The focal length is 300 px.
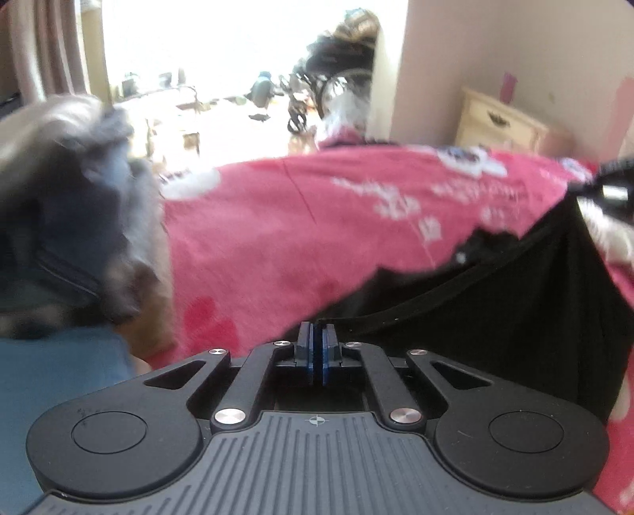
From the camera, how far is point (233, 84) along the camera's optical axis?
2.137 metres

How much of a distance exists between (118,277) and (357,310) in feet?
0.651

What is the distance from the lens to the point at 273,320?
26.1 centimetres

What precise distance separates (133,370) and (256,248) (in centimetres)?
19.3

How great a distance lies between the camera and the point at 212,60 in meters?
1.951

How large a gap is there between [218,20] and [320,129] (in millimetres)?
1424

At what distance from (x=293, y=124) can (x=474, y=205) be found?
1.731 metres

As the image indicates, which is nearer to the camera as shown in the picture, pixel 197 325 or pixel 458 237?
pixel 197 325

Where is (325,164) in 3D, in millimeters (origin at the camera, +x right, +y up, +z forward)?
(8, 158, 474)

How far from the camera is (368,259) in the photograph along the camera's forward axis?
1.068ft

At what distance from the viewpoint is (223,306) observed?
10.44 inches

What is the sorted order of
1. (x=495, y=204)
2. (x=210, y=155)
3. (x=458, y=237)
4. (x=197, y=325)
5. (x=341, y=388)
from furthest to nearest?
(x=210, y=155) > (x=495, y=204) > (x=458, y=237) > (x=197, y=325) > (x=341, y=388)

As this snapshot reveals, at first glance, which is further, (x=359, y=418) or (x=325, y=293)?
(x=325, y=293)

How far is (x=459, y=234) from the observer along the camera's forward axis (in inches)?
14.67

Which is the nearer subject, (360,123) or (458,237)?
(458,237)

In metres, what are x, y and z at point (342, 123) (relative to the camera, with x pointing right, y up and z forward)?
(0.128, 0.773, 1.555)

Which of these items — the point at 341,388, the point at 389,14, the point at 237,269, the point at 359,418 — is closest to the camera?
the point at 359,418

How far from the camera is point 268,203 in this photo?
0.386 metres

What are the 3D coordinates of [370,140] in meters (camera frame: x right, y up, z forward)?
(0.295, 0.705, 1.636)

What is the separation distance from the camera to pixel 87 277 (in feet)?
0.465

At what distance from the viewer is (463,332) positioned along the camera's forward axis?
0.220 metres

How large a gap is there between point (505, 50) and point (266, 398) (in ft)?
6.444

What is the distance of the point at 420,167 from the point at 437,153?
10.4cm
